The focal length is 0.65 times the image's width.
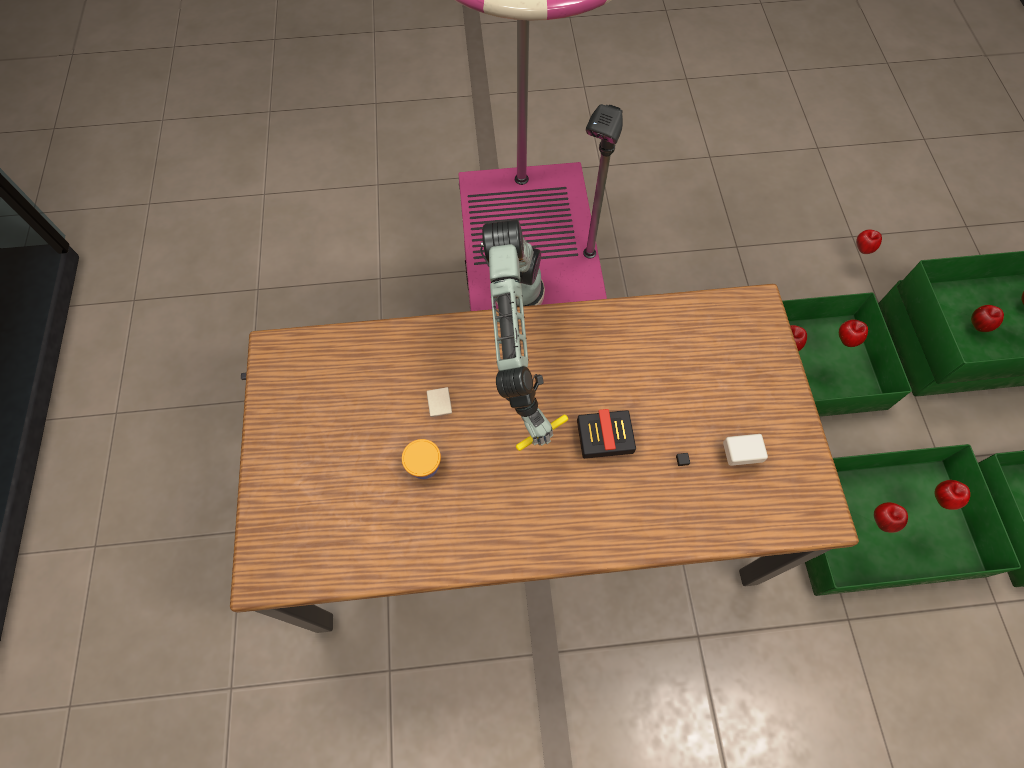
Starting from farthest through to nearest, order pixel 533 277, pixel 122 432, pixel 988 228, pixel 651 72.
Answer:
pixel 651 72 > pixel 988 228 > pixel 122 432 > pixel 533 277

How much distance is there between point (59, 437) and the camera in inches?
118.07

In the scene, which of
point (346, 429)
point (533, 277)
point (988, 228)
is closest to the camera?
point (346, 429)

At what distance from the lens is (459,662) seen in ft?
8.52

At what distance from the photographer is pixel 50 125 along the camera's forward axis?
3797 millimetres

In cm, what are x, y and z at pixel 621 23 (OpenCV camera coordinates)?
(66.9, -220.3, 413.1)

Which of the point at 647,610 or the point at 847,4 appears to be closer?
the point at 647,610

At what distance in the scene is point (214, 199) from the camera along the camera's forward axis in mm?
3566

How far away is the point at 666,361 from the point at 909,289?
152.2 cm

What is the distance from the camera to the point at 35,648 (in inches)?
103.40

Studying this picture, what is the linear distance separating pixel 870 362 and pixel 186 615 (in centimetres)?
315.1

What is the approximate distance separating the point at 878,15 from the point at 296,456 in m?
4.36

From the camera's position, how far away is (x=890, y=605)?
267.8 cm

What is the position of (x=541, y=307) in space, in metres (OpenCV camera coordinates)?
(0.100, -0.258, 2.280)

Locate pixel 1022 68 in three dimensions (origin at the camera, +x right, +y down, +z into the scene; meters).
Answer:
(2.982, -1.843, 3.948)

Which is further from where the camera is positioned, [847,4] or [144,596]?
[847,4]

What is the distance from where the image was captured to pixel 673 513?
1979 millimetres

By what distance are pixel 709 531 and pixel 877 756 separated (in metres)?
1.30

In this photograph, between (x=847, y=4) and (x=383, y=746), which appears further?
(x=847, y=4)

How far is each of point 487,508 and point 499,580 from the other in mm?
209

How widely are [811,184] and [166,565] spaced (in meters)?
3.60

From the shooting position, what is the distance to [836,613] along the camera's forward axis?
2.67 meters

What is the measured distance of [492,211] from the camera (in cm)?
274.2
